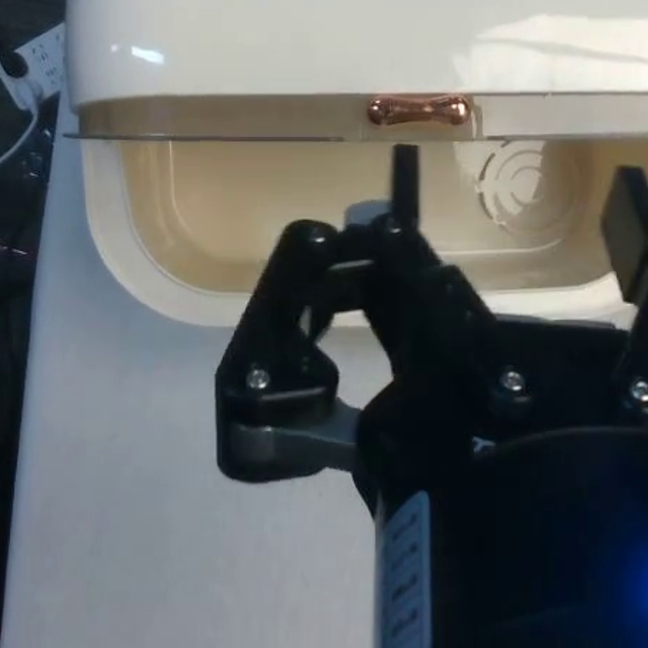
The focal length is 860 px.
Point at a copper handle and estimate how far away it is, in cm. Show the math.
Position in the image: (387, 112)
Edge pixels: (367, 111), (470, 111)
Span in the image = 470 − 367 = 103 px
Physical span ≈ 4.3 cm
Distance from the camera = focal length × physical span ÷ span in the image = 860 × 4.3 ÷ 103 = 35.9 cm
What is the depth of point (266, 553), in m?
0.679
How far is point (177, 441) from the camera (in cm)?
66.1
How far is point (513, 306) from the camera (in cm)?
47.5
